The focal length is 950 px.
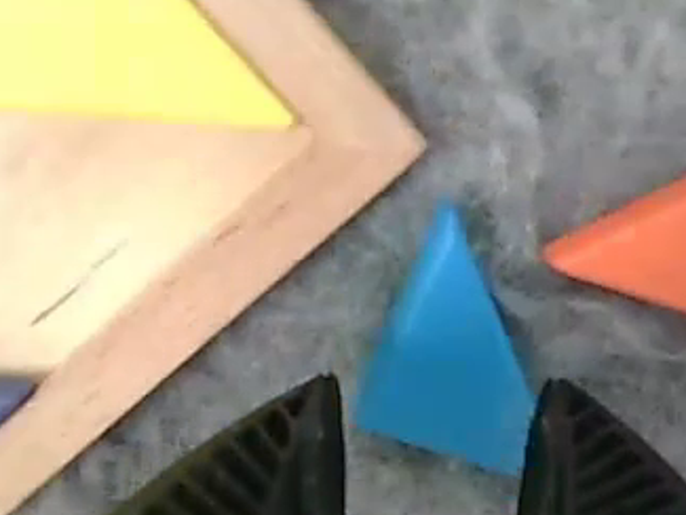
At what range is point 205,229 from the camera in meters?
0.132

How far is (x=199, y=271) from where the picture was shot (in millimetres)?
127

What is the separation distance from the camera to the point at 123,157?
0.129 m

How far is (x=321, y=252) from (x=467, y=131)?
27 mm

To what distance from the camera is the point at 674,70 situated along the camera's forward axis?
0.430 ft

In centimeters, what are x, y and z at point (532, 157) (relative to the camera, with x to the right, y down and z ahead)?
(2.7, -1.4, 13.3)

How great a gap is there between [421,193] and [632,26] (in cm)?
3.7

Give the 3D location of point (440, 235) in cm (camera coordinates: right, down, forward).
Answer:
(1.3, -0.3, 12.8)

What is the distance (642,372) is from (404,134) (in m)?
0.054

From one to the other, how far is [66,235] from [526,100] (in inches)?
2.57

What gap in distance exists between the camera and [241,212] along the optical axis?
0.417 ft

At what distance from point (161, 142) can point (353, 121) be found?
0.026 metres

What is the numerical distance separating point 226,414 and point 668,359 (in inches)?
2.64

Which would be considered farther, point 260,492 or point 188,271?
point 188,271

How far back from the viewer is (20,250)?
5.19 inches

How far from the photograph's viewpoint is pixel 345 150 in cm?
12.3

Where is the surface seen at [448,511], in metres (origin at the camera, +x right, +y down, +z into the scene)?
(0.016, 0.040, 0.147)

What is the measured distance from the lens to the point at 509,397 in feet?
0.440

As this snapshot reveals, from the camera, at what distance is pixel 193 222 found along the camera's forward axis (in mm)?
131

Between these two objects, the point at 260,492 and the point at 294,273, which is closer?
the point at 260,492

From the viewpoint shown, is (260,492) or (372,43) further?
(372,43)
